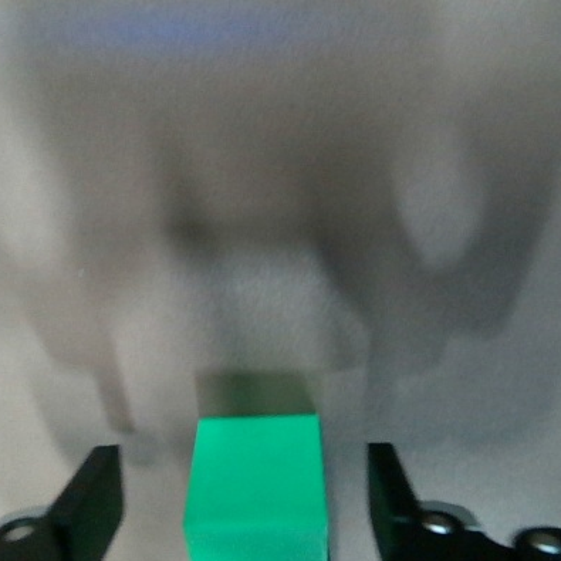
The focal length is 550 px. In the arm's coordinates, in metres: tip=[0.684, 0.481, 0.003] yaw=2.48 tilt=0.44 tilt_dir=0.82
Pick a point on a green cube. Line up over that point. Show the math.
Green cube: pixel (256, 506)
Spot straight below the gripper: (244, 463)
Gap right in the picture ≈ 0.005 m
Gap up in the picture ≈ 0.021 m, after correcting for the viewing angle (in raw pixels, the point is below the landing spot)
Picture right, in the arm's axes = (cos(yaw), sin(yaw)) = (cos(2.48), sin(2.48)) = (-0.789, 0.614)
Picture up, in the arm's axes = (-sin(yaw), cos(yaw)) = (-0.614, -0.789)
Move = gap right × picture right + gap up × picture up = 0.005 × (-0.789, 0.614) + 0.021 × (-0.614, -0.789) = (-0.017, -0.013) m
Goal = tip + move = (0.684, 0.481) + (-0.017, -0.013) = (0.667, 0.468) m
Distance to move = √((-0.017)² + (-0.013)²) = 0.021 m
Lined up before moving (within 0.02 m)? 0.021 ≥ 0.02, so no
